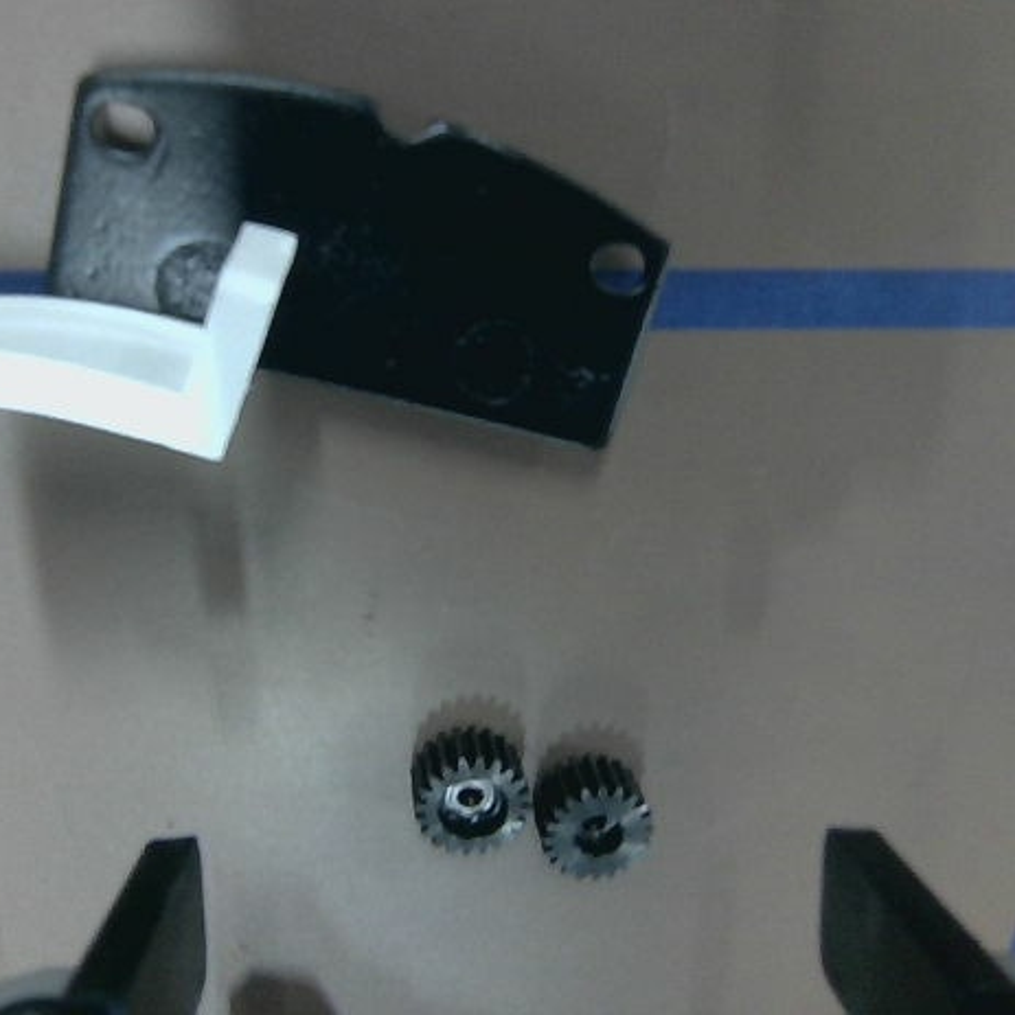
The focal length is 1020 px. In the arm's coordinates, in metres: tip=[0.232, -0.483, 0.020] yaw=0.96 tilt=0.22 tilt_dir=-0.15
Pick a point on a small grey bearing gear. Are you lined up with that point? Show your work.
Small grey bearing gear: at (472, 796)
Spot straight below the gripper: (477, 753)
Offset right in the picture ~ -0.001 m
Offset up in the picture ~ -0.011 m
Picture right, in the arm's axes = (cos(yaw), sin(yaw)) = (cos(0.96), sin(0.96)) = (0.574, 0.819)
Picture up, in the arm's axes = (-sin(yaw), cos(yaw)) = (-0.819, 0.574)
Move = offset right * picture right + offset up * picture up = -0.001 * (0.574, 0.819) + (-0.011) * (-0.819, 0.574) = (0.008, -0.007) m
New position = tip + move = (0.232, -0.483) + (0.008, -0.007) = (0.240, -0.490) m
Distance to move = sqrt(0.008**2 + (-0.007)**2) = 0.011 m
Lined up (within 0.02 m)? 0.011 < 0.02, so yes
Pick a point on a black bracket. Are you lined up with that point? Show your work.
Black bracket: at (461, 281)
Spot straight below the gripper: (477, 753)
Offset right in the picture ~ -0.003 m
Offset up in the picture ~ 0.087 m
Picture right, in the arm's axes = (cos(yaw), sin(yaw)) = (cos(0.96), sin(0.96)) = (0.574, 0.819)
Picture up, in the arm's axes = (-sin(yaw), cos(yaw)) = (-0.819, 0.574)
Move = offset right * picture right + offset up * picture up = -0.003 * (0.574, 0.819) + 0.087 * (-0.819, 0.574) = (-0.073, 0.047) m
New position = tip + move = (0.232, -0.483) + (-0.073, 0.047) = (0.159, -0.436) m
Distance to move = sqrt((-0.073)**2 + 0.047**2) = 0.087 m
Lined up (within 0.02 m)? 0.087 >= 0.02, so no
